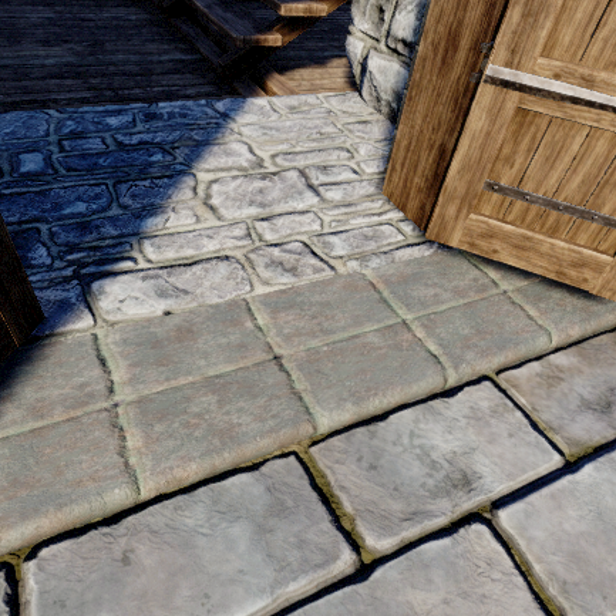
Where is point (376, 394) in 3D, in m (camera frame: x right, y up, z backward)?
(0.22, -0.29, -1.48)

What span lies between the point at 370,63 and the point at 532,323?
7.49ft

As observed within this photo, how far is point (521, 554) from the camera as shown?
1.22 m

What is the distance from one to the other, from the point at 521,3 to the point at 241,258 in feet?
4.11

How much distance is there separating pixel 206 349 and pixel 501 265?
1.39 m

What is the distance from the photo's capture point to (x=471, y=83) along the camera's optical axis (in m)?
1.76

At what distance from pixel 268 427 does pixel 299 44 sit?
4.16 metres

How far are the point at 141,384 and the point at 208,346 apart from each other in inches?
10.1

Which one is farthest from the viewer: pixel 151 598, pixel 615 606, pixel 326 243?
pixel 326 243

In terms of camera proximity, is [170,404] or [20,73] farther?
[20,73]

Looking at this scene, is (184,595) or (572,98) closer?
(184,595)

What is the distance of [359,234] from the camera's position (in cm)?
218

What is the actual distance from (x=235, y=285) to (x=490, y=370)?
1027mm

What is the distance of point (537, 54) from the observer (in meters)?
1.52

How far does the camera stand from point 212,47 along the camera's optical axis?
3.97 meters

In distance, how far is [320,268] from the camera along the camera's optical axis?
1954mm

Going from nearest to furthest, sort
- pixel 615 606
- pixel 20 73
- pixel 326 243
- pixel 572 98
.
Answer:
pixel 615 606 < pixel 572 98 < pixel 326 243 < pixel 20 73

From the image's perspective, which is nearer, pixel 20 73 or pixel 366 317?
pixel 366 317

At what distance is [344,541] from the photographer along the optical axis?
115cm

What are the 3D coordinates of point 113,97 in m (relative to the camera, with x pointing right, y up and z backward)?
(-1.27, 1.35, -3.09)

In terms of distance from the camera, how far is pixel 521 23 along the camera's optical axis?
4.89 ft

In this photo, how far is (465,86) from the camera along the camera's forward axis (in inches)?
70.3

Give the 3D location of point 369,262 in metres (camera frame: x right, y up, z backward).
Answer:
(0.27, 0.19, -2.02)
